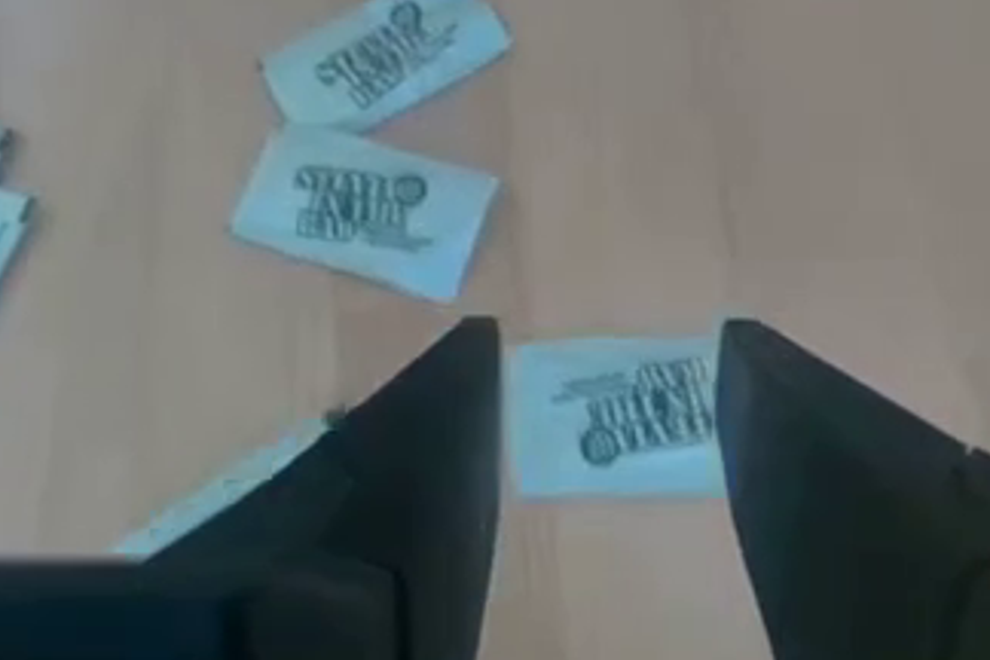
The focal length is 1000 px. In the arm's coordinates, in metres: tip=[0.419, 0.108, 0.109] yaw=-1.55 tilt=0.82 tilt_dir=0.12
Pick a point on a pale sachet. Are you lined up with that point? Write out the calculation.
Pale sachet: at (383, 56)
Going straight down, the gripper lands at: (614, 545)
Offset right in the picture ≈ -0.056 m
Offset up in the picture ≈ 0.125 m
Picture right, in the arm's axes = (cos(yaw), sin(yaw)) = (cos(-1.55), sin(-1.55)) = (0.021, -1.000)
Picture up, in the arm's axes = (-sin(yaw), cos(yaw)) = (1.000, 0.021)
Move = offset right × picture right + offset up × picture up = -0.056 × (0.021, -1.000) + 0.125 × (1.000, 0.021) = (0.124, 0.059) m
Goal = tip + move = (0.419, 0.108) + (0.124, 0.059) = (0.543, 0.167) m
Distance to move = √(0.124² + 0.059²) = 0.137 m
Lined up (within 0.02 m)? 0.137 ≥ 0.02, so no
